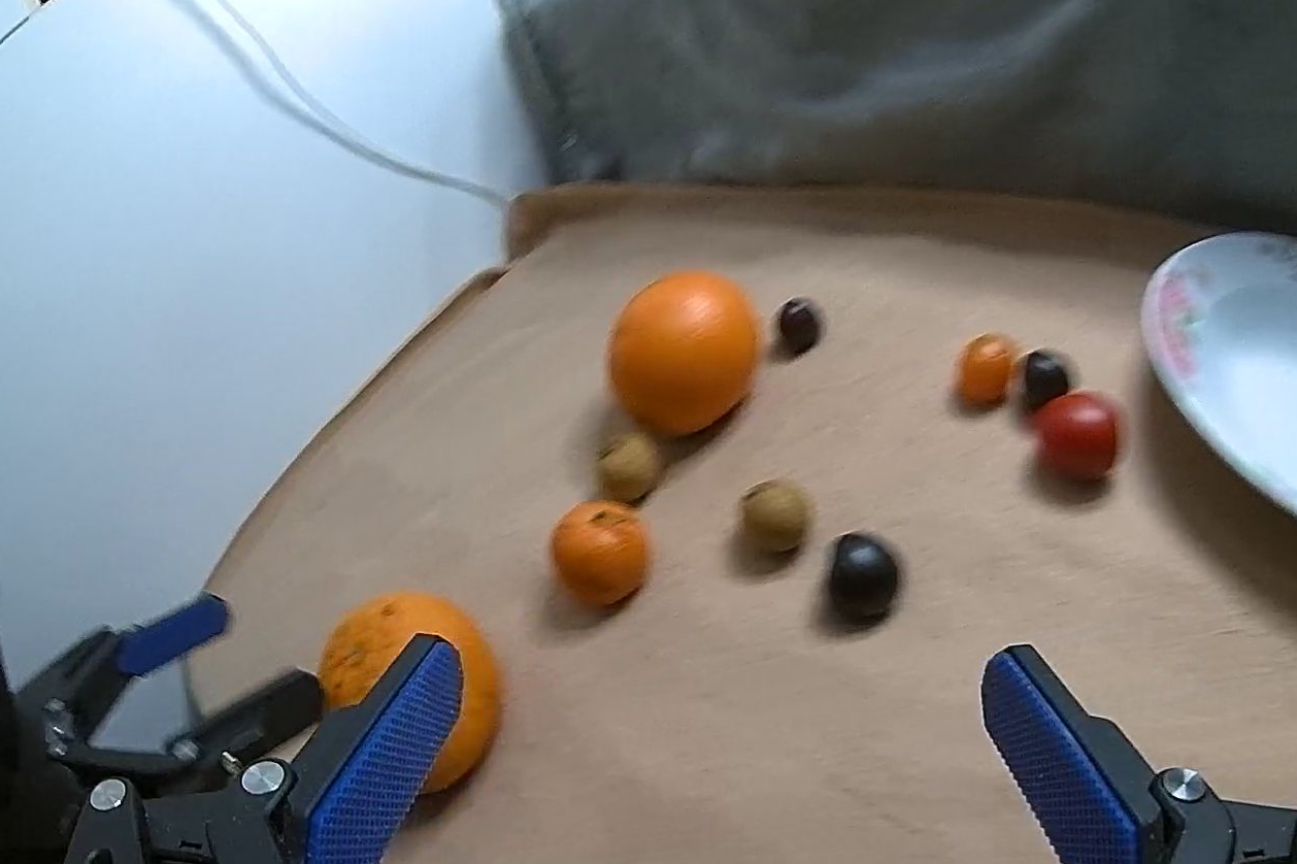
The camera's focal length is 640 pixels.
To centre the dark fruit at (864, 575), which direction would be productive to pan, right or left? right
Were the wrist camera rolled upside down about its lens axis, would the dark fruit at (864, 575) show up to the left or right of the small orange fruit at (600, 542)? left
